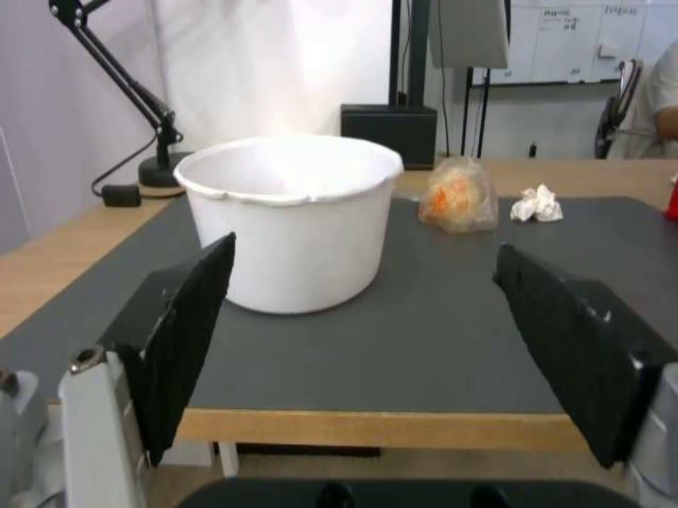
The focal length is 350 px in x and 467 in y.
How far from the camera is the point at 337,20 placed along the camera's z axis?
76.3cm

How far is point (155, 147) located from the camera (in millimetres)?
826

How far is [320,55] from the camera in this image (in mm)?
785

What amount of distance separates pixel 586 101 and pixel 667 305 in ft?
10.50

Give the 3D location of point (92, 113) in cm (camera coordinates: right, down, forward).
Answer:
(-58.7, -25.3, 80.6)

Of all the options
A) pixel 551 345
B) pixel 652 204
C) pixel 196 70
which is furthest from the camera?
pixel 196 70

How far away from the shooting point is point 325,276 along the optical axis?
29.7 cm

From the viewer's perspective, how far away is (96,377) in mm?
69

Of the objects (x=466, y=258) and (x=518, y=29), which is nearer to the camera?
(x=466, y=258)

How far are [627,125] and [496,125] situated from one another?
1022mm

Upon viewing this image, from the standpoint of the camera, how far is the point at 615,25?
2530mm

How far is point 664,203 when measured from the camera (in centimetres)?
54.3

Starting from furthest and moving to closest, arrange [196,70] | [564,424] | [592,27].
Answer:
[592,27] → [196,70] → [564,424]

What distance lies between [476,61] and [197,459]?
6.045ft

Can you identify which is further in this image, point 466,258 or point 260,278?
point 466,258

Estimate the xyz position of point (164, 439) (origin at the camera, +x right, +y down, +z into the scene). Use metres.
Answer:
(-0.043, 0.035, 0.085)

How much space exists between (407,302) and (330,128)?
57.4 centimetres

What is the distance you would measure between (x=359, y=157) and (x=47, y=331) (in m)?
0.34

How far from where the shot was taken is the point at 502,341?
28.1 cm

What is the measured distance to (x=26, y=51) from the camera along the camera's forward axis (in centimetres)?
76.9

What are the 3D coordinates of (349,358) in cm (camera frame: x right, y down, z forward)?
(0.9, 6.1, 27.1)

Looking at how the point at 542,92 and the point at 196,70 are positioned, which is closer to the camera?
the point at 196,70

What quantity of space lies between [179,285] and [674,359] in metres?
0.12
